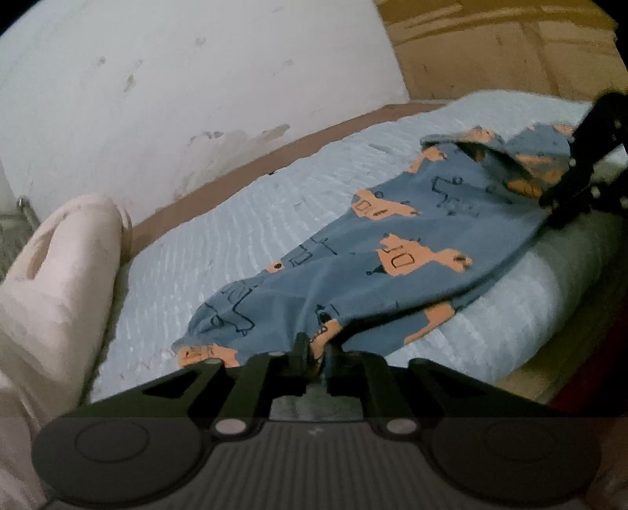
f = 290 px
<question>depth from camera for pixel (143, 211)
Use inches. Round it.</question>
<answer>The distance from the camera to pixel (143, 211) is 53 in.</answer>
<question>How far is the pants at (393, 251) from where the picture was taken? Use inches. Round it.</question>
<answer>The camera sees the pants at (393, 251) at a depth of 9 in.</answer>
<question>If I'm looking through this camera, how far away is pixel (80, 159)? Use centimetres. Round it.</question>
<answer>From where the picture was taken, pixel (80, 159) is about 107 cm away.</answer>
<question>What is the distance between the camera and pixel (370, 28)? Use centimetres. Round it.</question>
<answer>The depth of pixel (370, 28) is 119 cm.</answer>
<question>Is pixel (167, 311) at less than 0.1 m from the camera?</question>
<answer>No.</answer>
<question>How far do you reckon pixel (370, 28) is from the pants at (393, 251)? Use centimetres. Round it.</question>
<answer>The Euclidean distance from pixel (370, 28) to the pants at (393, 251) measures 168 cm.</answer>
